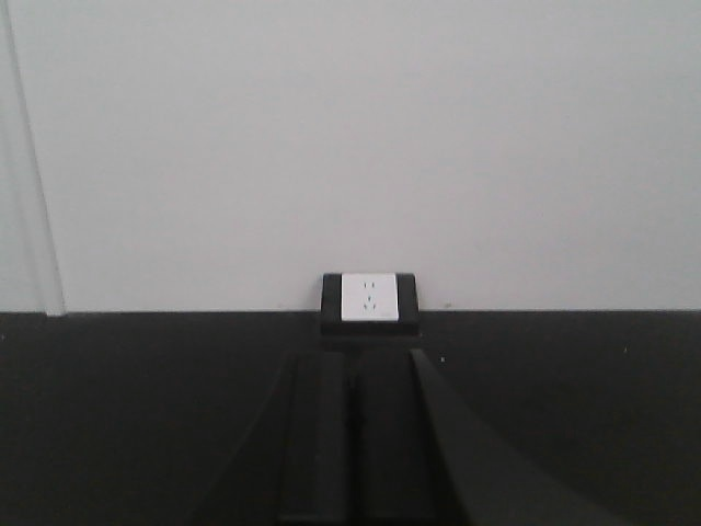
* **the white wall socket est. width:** 0.085m
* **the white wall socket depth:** 0.824m
